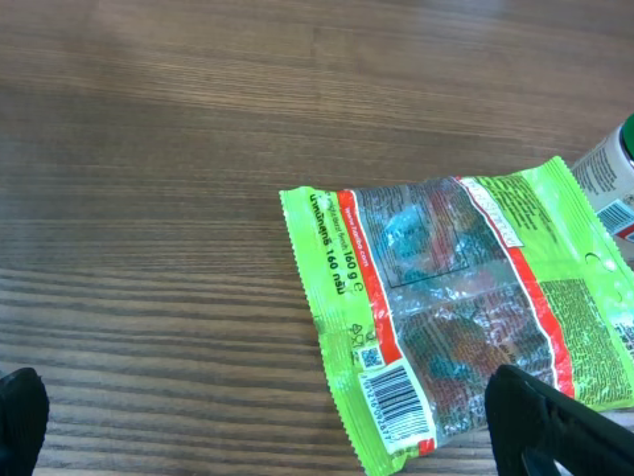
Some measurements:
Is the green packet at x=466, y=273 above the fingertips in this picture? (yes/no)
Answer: Yes.
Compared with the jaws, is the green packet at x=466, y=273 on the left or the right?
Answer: The green packet at x=466, y=273? right.
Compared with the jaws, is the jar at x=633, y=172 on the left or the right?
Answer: The jar at x=633, y=172? right.
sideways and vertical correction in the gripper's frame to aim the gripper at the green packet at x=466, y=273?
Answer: Move the gripper 9.8 cm right and 3.6 cm down.
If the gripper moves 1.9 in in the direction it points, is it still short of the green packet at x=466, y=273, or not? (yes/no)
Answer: Yes
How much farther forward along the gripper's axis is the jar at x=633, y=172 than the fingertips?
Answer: 13.9 cm ahead.
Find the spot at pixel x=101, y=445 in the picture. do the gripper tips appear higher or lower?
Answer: In the picture, the gripper tips appear higher than the spot at pixel x=101, y=445.
